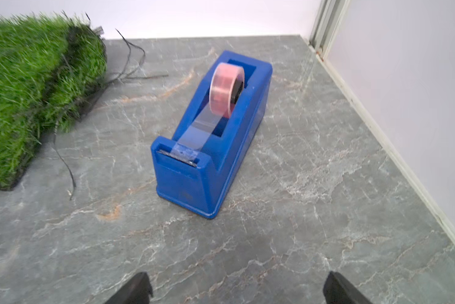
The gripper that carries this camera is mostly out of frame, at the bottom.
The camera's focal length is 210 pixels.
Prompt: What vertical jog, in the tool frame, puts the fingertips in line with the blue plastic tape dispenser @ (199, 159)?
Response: up 2.9 centimeters

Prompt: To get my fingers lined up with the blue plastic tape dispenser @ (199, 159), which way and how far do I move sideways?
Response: left 2.7 centimeters

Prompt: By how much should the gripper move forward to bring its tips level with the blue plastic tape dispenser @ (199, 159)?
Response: about 7.0 centimeters

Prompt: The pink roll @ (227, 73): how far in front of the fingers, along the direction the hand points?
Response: about 13.5 centimeters

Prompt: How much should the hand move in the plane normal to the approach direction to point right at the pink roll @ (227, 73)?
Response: left 0.9 centimeters and up 7.8 centimeters

